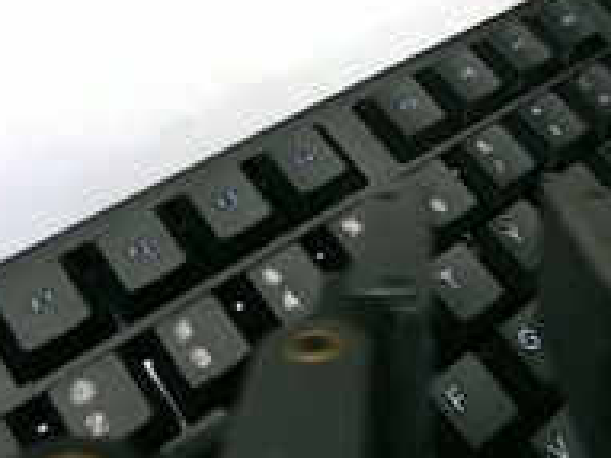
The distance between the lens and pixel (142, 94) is 18.8 centimeters.
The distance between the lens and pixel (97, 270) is 14.1 centimeters.
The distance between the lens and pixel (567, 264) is 8.9 centimeters.
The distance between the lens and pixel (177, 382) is 12.9 centimeters.
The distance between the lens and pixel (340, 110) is 16.2 centimeters.
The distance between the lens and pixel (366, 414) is 6.3 centimeters.
